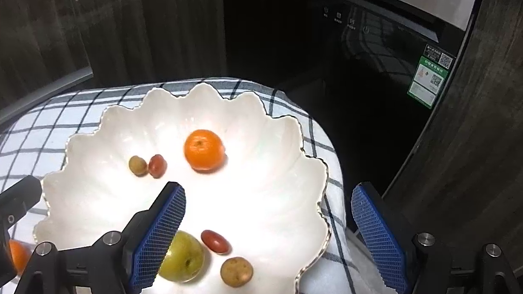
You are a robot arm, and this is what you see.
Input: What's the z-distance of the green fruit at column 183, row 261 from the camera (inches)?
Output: ~6.9 in.
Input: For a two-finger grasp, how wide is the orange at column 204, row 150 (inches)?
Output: ~1.8 in.
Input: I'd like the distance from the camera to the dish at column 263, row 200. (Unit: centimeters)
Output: ~25.8 cm.
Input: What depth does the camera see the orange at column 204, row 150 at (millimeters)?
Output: ~278 mm.
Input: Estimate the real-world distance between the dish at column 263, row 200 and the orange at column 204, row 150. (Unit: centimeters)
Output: ~8.3 cm.
